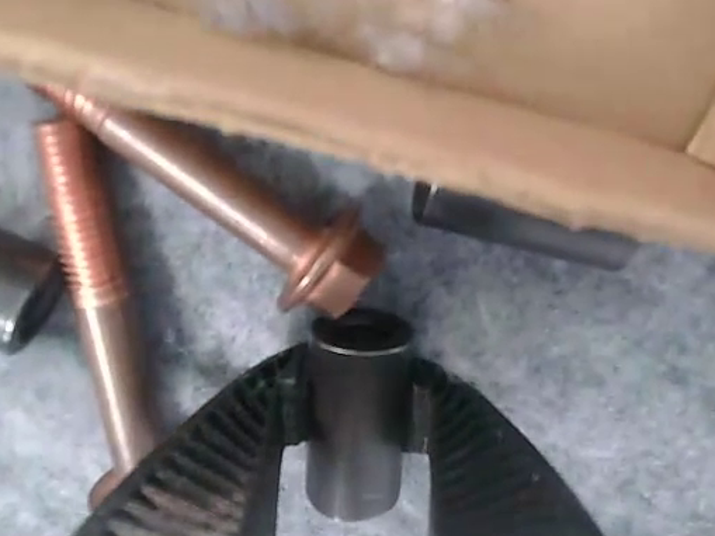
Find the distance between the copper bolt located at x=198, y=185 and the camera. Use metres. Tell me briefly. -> Estimated at 0.094 m.
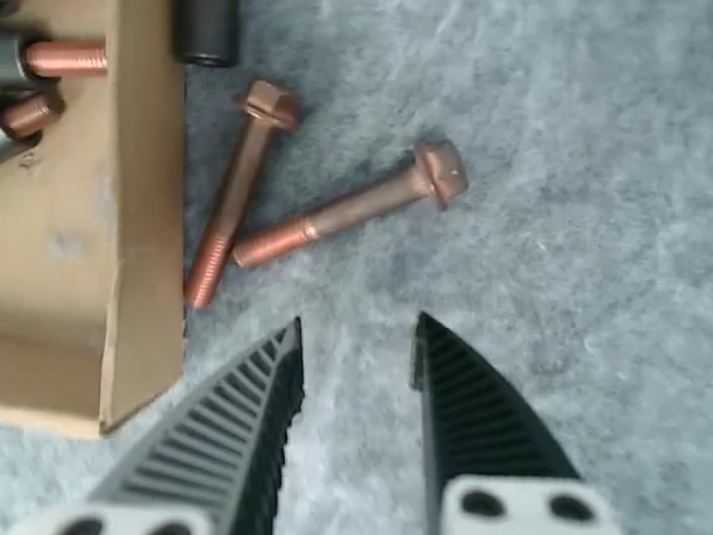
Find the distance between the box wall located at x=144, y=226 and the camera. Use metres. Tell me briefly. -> Estimated at 0.160 m.
